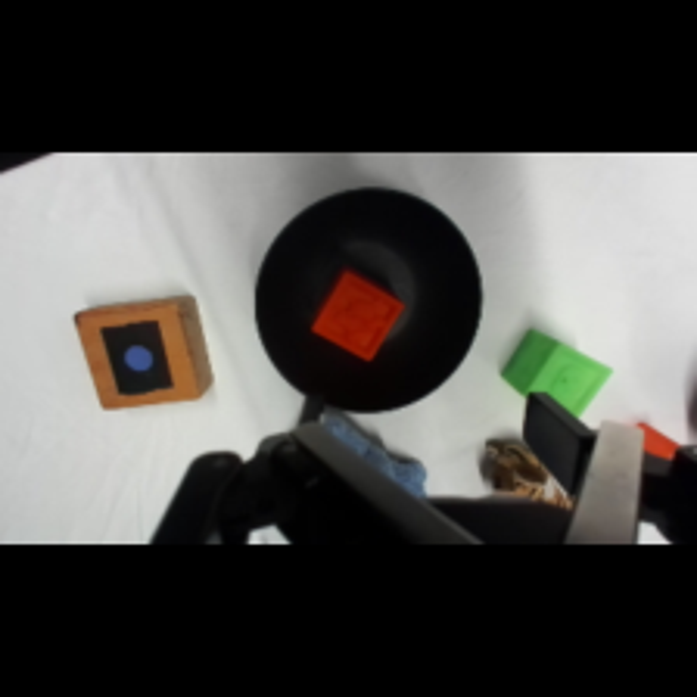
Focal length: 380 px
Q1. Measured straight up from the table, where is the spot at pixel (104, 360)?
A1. 3.7 cm

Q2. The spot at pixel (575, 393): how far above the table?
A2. 4.7 cm

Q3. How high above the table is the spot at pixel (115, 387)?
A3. 3.7 cm

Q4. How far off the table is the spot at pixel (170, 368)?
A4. 3.7 cm

